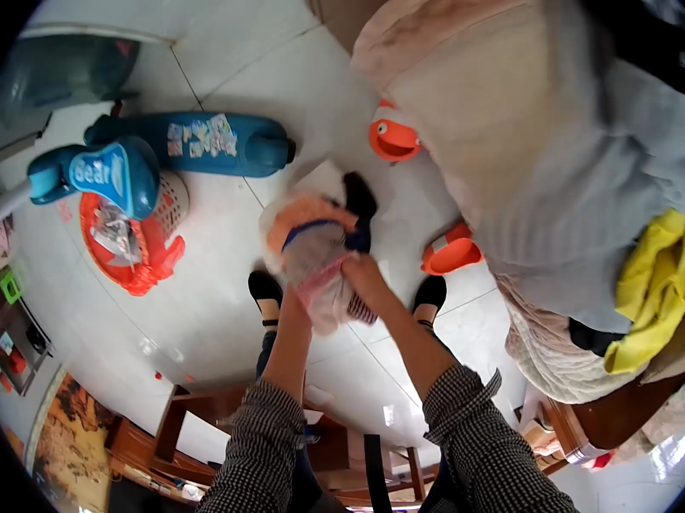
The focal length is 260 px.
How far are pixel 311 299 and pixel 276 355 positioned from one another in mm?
98

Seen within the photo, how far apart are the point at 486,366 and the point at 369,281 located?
909 millimetres

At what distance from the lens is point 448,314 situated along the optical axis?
72.3 centimetres

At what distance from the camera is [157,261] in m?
0.403

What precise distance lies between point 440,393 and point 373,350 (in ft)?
1.780

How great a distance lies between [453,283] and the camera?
2.109ft

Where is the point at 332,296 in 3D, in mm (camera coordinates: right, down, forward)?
(-15, 59, 384)

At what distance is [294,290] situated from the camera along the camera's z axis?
0.373m

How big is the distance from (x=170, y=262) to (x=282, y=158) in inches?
11.72

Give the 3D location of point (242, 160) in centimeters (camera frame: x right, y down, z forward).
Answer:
(-19.0, -17.7, 44.5)

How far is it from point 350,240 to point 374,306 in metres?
0.100

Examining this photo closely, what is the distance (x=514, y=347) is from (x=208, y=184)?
2.719ft

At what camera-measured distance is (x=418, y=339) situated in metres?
0.312

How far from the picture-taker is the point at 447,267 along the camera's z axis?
597 millimetres

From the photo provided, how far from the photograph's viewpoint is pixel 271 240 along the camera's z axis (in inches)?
15.70

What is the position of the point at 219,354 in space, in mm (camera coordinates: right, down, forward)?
(-411, 324, 763)

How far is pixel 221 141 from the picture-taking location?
1.416 ft

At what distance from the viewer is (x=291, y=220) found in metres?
0.376
